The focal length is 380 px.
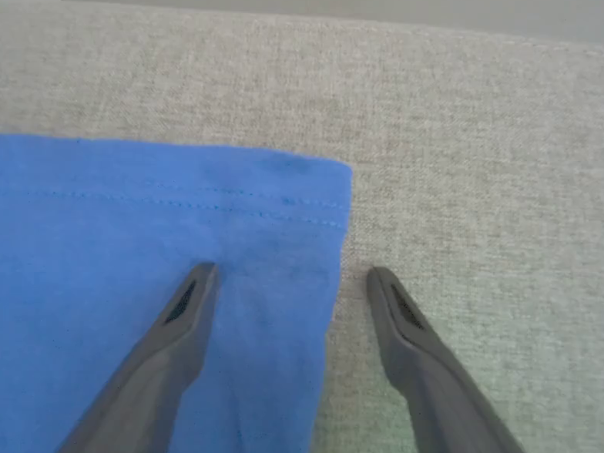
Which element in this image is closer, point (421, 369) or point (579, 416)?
point (421, 369)

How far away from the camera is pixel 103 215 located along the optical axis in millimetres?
110

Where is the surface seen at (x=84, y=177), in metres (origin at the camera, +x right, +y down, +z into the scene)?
(-0.064, -0.015, 0.109)

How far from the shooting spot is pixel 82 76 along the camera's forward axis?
0.14 meters

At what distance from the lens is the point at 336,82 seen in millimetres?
137

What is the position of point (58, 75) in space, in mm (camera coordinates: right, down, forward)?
(-90, -56, 135)

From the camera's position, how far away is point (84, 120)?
0.431ft

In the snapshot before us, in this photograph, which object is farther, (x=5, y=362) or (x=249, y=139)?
(x=249, y=139)

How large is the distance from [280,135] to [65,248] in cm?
7.7

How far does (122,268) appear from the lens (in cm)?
10.8

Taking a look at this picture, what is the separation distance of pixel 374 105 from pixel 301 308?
0.08 meters

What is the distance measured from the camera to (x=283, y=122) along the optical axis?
13.3 centimetres

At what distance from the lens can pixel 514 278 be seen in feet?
0.40

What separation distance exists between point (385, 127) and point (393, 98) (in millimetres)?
12

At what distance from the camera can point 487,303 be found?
0.12 metres

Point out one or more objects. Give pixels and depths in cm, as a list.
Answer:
- blue cloth [58,272]: 10.8 cm

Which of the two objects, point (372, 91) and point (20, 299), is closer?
point (20, 299)

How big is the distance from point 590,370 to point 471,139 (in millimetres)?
82
